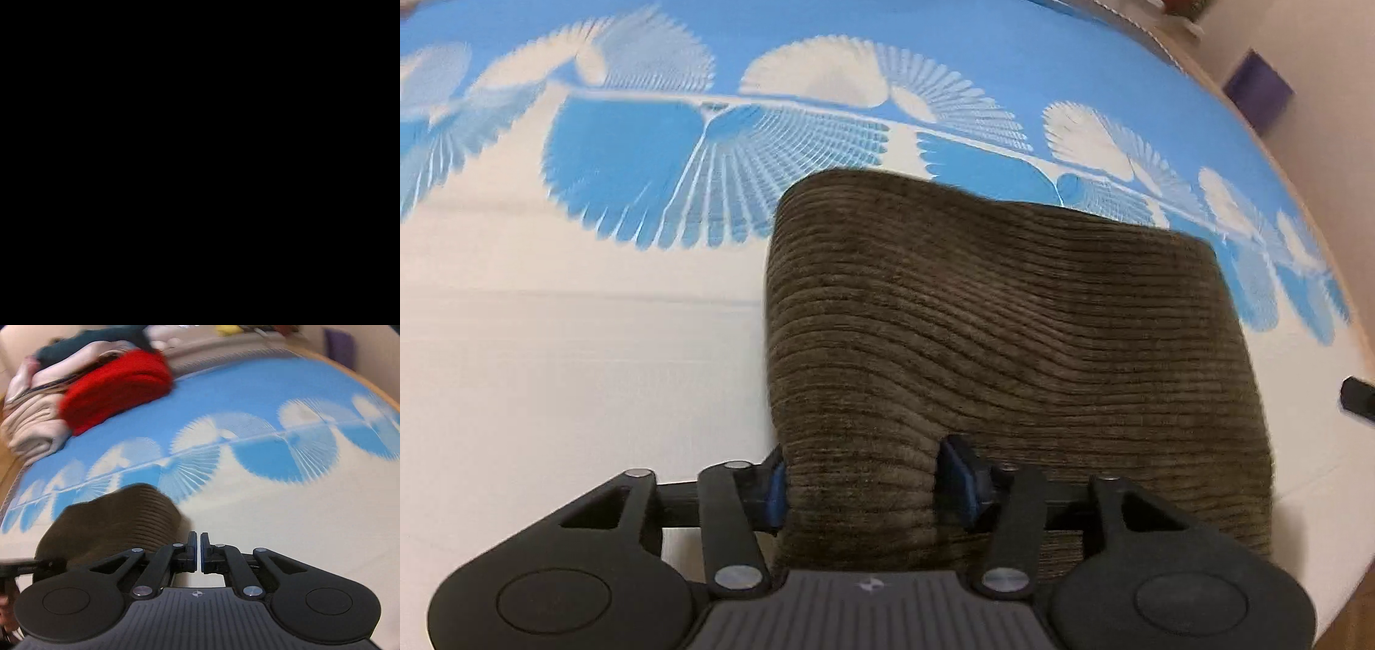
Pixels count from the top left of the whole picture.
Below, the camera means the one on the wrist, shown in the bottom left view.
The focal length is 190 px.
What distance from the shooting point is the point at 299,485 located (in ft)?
1.012

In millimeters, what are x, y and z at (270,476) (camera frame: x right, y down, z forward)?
(135, -35, 340)

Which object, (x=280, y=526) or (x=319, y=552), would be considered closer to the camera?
(x=319, y=552)

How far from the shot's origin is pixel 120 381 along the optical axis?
63.5cm

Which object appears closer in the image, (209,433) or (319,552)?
(319,552)

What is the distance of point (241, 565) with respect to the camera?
0.076m

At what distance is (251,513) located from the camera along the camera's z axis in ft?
1.004

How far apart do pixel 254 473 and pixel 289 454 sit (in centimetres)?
9.5

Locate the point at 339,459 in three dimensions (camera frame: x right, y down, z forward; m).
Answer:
(0.297, -0.075, 0.314)

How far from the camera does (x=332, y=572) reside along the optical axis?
20.2 centimetres

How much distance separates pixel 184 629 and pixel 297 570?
5.6cm

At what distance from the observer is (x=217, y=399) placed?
61.1 centimetres

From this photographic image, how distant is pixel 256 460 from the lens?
0.376 metres

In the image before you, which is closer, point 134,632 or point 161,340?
point 134,632

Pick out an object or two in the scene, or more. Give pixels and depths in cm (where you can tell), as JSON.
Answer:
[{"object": "red folded garment", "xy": [117, 390], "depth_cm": 66.8}, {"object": "pants", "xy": [112, 517]}]

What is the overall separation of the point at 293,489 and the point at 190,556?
0.916 feet

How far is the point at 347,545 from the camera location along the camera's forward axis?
0.709ft

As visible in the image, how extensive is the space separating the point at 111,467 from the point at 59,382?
0.699 m
